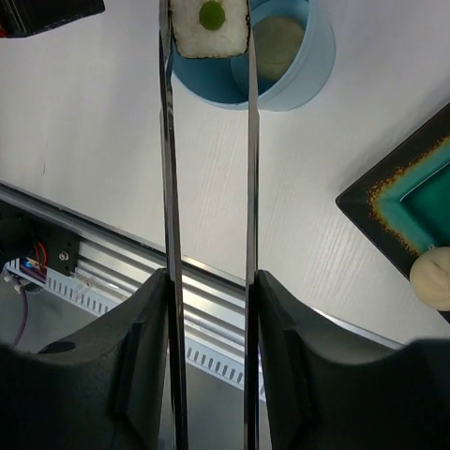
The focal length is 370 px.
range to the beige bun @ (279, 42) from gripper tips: 27.7 cm
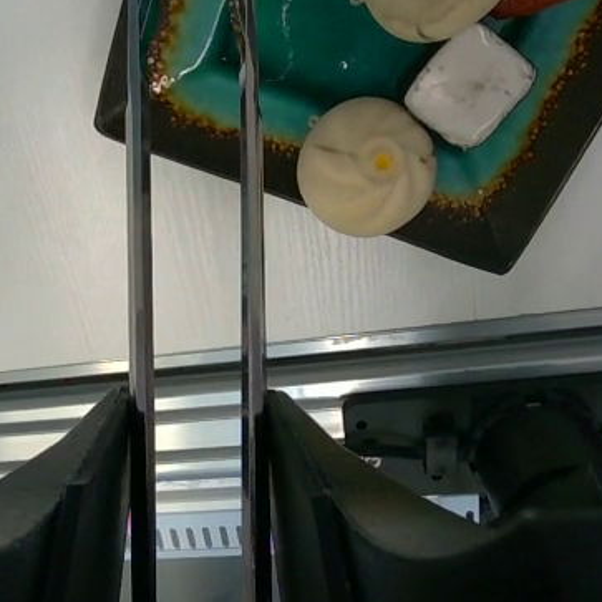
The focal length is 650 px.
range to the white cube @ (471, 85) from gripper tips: 19.3 cm
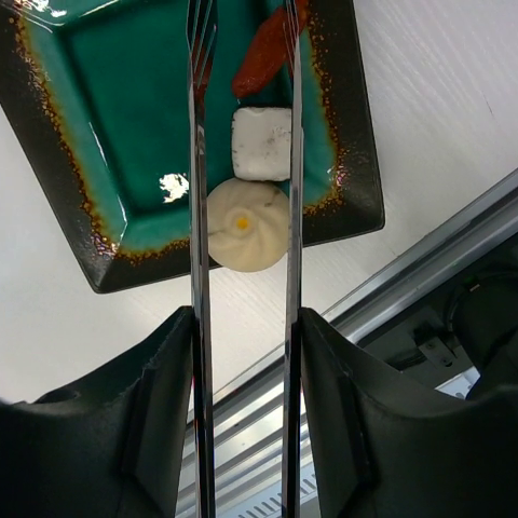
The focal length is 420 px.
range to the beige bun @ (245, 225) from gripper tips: 10.2 cm
